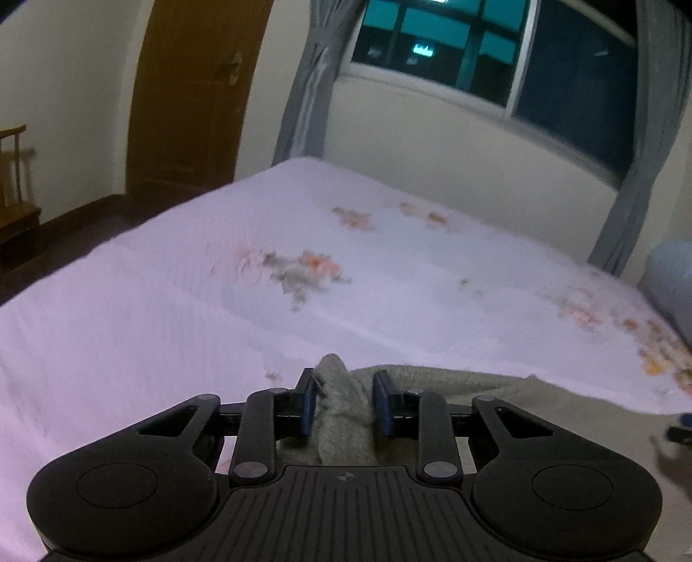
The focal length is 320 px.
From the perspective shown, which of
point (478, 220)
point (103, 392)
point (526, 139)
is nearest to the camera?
point (103, 392)

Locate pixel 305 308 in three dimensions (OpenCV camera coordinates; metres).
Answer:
(-0.042, 0.009, 0.327)

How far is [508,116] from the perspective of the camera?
1224mm

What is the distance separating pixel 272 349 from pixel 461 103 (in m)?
1.486

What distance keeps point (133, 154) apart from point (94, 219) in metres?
0.466

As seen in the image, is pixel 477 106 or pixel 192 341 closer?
pixel 192 341

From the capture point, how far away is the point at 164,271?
0.304 meters

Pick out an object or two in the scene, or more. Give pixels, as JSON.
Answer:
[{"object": "pants", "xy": [346, 415]}, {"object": "pale blue pillow", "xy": [671, 281]}]

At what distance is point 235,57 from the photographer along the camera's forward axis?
120.5cm

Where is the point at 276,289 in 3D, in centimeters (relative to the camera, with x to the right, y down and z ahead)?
(-7.5, -1.0, 34.0)

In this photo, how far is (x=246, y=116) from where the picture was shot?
1354mm

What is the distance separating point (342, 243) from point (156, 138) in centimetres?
166.5

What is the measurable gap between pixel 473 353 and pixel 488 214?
128.8 centimetres

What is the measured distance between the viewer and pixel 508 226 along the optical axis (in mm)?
1417

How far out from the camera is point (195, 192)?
5.178 ft

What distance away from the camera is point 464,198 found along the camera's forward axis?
4.585 feet

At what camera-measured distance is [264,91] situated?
50.65 inches

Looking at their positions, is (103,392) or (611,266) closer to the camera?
(103,392)
